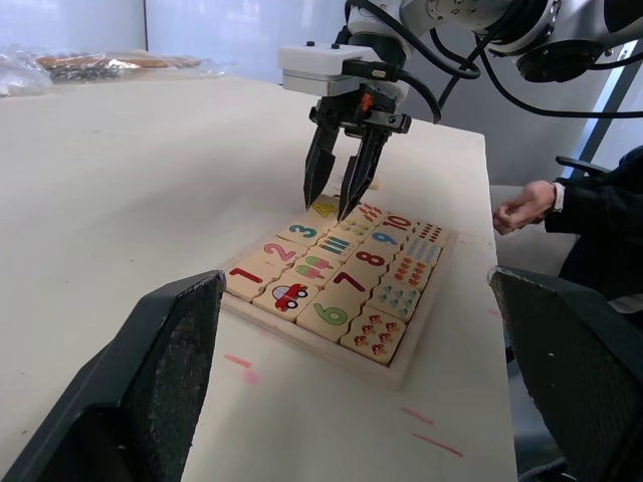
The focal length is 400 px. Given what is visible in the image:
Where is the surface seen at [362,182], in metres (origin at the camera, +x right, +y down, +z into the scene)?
(0.034, -0.049, 0.330)

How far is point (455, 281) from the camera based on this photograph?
0.292 meters

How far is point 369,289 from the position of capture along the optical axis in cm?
25.7

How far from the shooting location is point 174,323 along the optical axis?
70 mm

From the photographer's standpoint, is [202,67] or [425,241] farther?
[202,67]

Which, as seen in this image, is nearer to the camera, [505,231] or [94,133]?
[94,133]

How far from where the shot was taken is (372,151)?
1.064 ft

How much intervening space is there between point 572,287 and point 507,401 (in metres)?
0.150

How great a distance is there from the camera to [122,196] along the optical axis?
31.5 centimetres

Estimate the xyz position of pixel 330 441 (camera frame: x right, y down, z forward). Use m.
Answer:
(0.003, 0.084, 0.165)

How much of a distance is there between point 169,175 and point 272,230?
129 mm

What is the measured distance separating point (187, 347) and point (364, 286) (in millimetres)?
191

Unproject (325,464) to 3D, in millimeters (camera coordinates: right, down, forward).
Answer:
(1, 89, 156)

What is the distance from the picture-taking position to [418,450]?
0.552ft

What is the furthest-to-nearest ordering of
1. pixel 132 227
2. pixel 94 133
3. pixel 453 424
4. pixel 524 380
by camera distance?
pixel 94 133 → pixel 132 227 → pixel 453 424 → pixel 524 380

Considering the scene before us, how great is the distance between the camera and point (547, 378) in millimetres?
79

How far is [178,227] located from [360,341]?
16.0 centimetres

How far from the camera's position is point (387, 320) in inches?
9.22

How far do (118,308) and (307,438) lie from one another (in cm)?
12.0

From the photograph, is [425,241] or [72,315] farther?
[425,241]

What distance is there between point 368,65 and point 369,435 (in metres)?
0.211

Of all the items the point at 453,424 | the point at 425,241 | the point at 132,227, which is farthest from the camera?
the point at 425,241

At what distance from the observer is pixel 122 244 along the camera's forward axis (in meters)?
0.258
